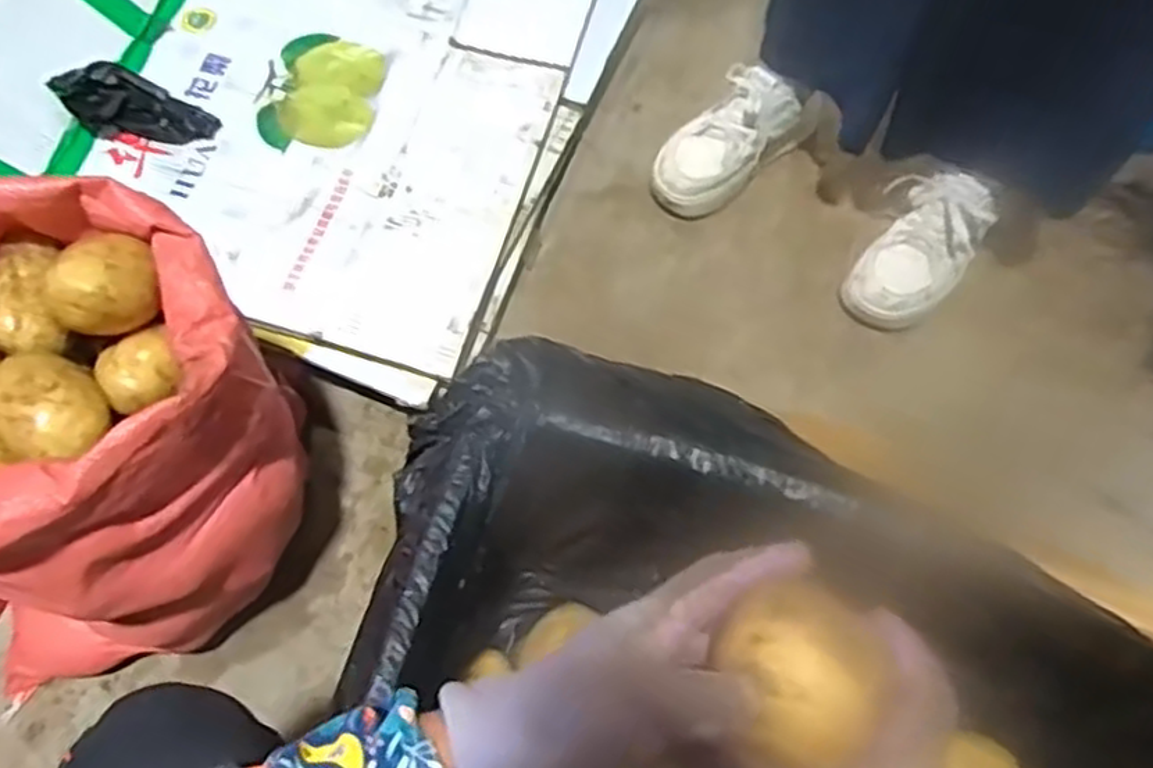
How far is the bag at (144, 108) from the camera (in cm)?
100.9
